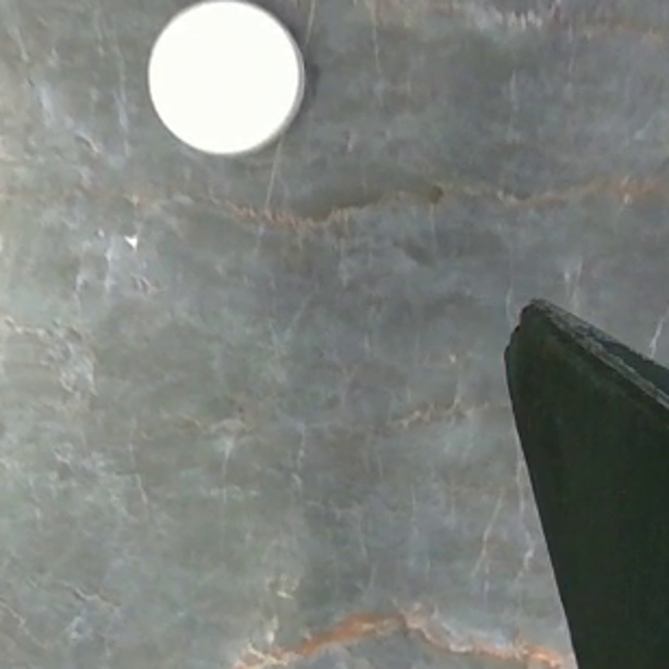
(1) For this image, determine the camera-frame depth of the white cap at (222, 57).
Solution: 9.4 inches.
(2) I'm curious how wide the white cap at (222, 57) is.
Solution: 1.6 inches.
